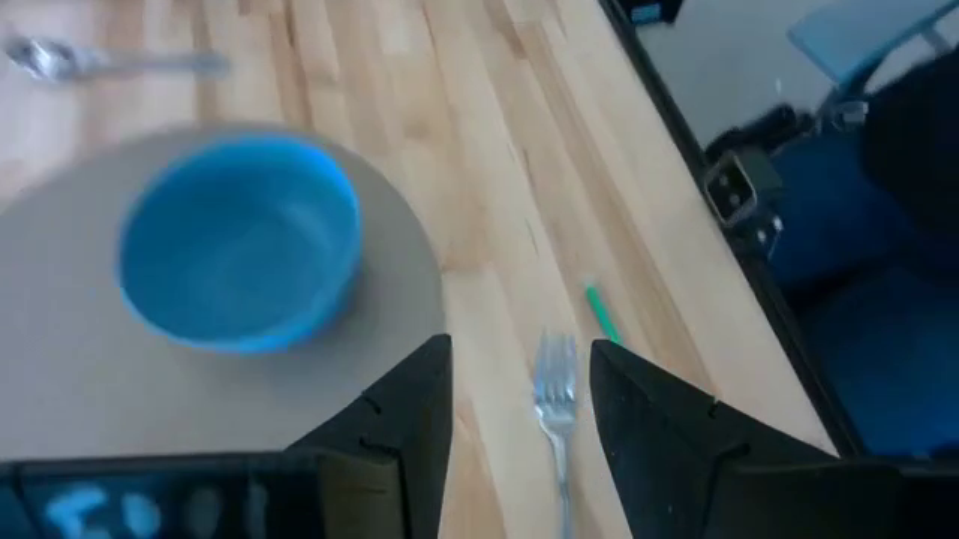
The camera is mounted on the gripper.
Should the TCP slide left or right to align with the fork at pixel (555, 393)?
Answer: The answer is right.
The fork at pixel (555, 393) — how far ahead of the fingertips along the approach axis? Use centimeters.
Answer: Something like 19.3 cm.
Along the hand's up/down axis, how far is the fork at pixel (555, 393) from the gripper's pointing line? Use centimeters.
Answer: Estimate: 13.8 cm down.
